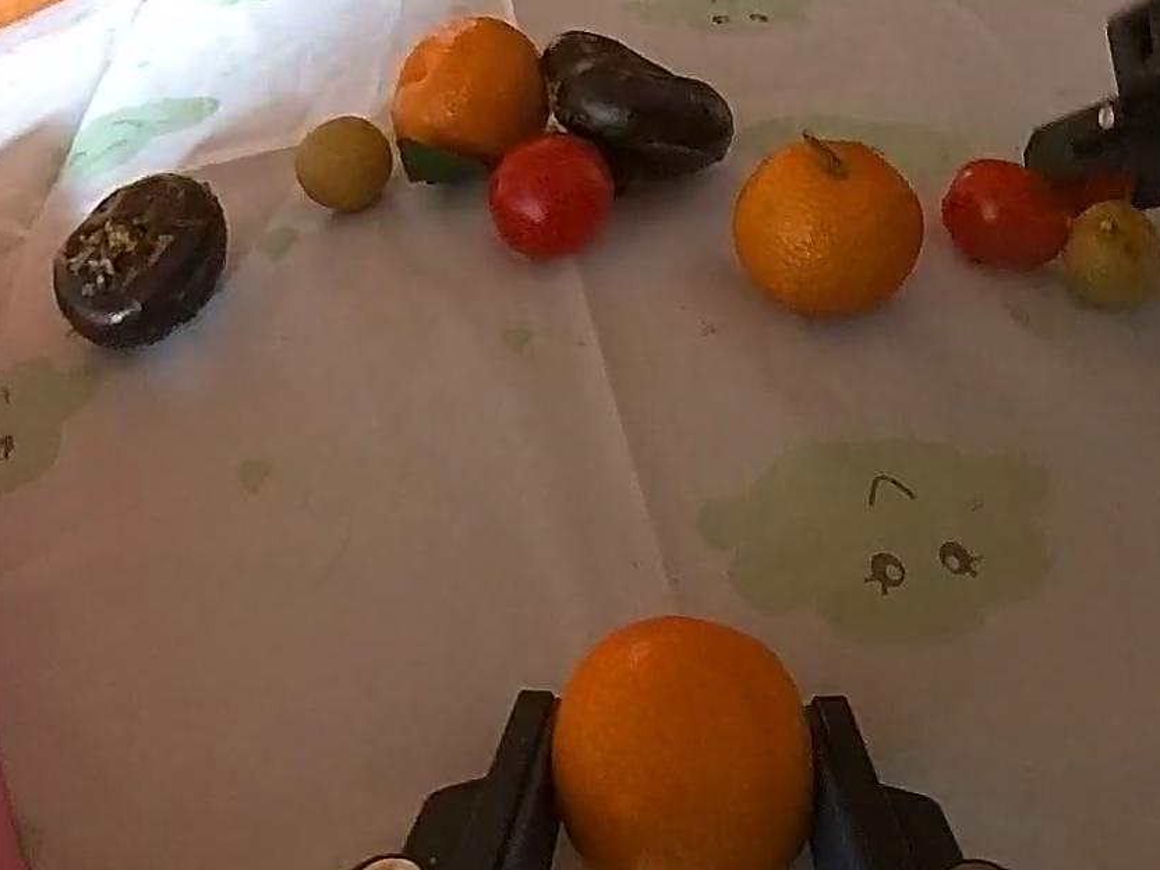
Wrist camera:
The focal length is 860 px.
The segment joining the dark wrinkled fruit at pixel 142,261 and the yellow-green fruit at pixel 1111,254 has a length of 8.6 inches.
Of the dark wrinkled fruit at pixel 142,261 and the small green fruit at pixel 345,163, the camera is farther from the small green fruit.
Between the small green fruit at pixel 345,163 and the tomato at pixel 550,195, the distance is 2.2 inches.
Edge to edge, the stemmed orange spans 1.5 inches.
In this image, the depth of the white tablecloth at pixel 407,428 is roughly 6.2 inches.
